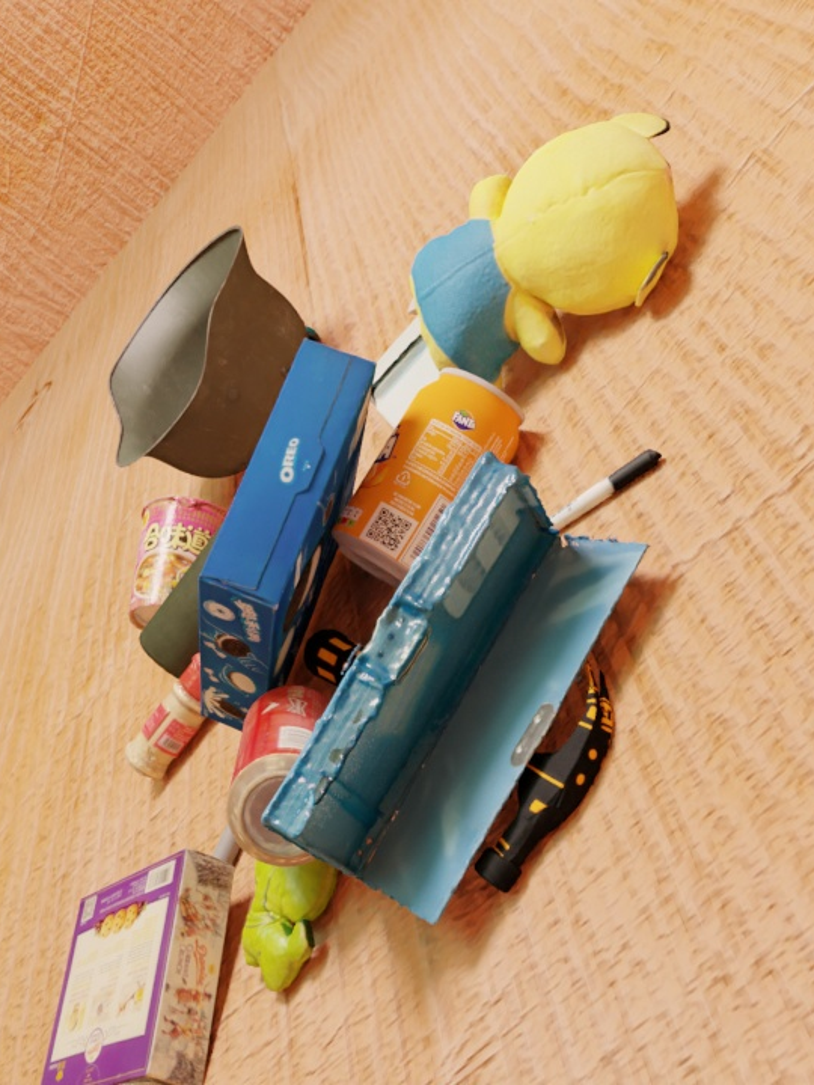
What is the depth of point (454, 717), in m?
0.678
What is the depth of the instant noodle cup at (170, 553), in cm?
126.7
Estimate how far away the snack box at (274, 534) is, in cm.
96.8
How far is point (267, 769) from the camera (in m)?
0.814
